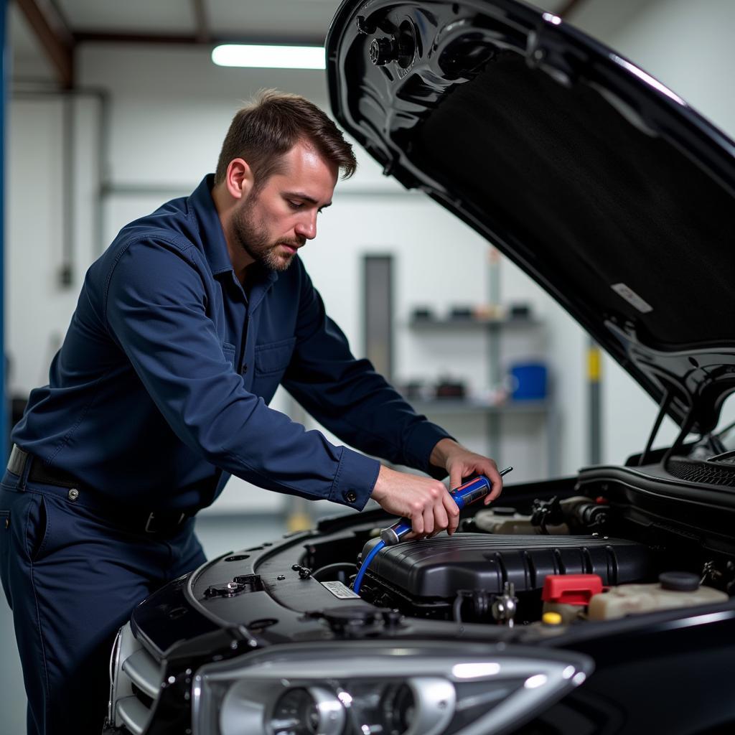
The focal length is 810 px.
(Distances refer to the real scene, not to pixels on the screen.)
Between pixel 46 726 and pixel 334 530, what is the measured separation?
68 cm

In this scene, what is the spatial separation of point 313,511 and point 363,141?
4.98 metres

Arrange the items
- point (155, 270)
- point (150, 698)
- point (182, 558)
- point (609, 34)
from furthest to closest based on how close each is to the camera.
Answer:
1. point (609, 34)
2. point (182, 558)
3. point (155, 270)
4. point (150, 698)

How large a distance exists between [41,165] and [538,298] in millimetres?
4269

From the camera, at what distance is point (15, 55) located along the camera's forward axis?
6.40 meters

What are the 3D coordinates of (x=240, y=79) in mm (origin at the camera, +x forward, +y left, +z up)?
(6668, 1041, 2368)

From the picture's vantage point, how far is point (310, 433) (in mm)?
1329

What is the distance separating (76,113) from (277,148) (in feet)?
18.4

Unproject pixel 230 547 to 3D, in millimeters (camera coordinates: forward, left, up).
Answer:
(5414, 912, -1200)

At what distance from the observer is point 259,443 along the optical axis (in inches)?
50.2

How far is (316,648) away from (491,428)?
20.0 feet

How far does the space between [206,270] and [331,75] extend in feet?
1.63

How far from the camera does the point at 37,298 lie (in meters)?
6.45

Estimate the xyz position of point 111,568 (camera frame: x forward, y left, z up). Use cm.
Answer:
(153, 48, -38)

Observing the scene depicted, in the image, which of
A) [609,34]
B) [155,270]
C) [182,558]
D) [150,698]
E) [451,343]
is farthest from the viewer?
[451,343]

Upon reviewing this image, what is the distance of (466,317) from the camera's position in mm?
6660

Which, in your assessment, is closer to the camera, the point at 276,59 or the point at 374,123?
the point at 374,123

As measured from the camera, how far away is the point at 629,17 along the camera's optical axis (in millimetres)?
5402

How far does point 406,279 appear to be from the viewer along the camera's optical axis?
686 cm

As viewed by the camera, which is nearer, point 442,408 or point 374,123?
point 374,123

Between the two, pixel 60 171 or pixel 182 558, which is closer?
pixel 182 558

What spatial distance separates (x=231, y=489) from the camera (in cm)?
657

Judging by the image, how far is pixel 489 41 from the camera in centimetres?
122
